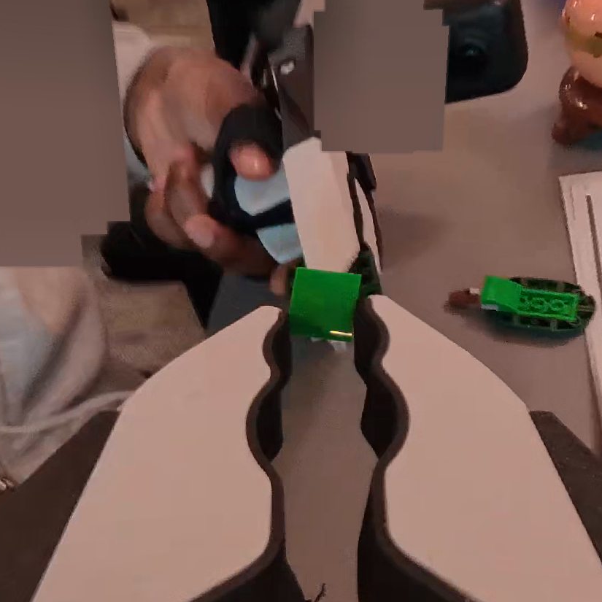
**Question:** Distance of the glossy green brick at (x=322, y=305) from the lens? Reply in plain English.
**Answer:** The glossy green brick at (x=322, y=305) has a depth from the camera of 143 mm.

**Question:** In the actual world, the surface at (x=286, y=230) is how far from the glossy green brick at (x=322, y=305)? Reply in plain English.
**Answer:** The distance from the surface at (x=286, y=230) to the glossy green brick at (x=322, y=305) is 107 mm.

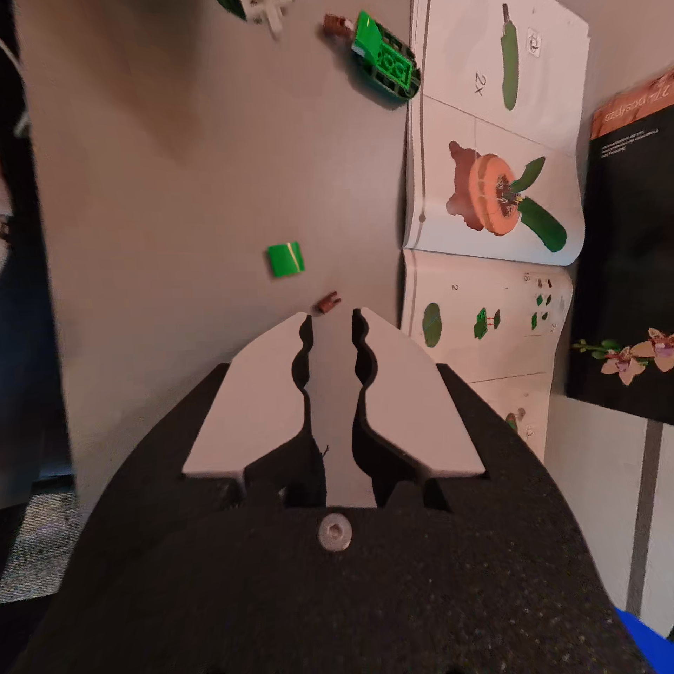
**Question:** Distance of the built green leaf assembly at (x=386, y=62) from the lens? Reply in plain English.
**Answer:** The built green leaf assembly at (x=386, y=62) has a depth from the camera of 167 mm.

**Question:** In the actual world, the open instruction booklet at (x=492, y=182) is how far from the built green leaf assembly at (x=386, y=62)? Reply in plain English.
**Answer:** The distance from the open instruction booklet at (x=492, y=182) to the built green leaf assembly at (x=386, y=62) is 105 mm.

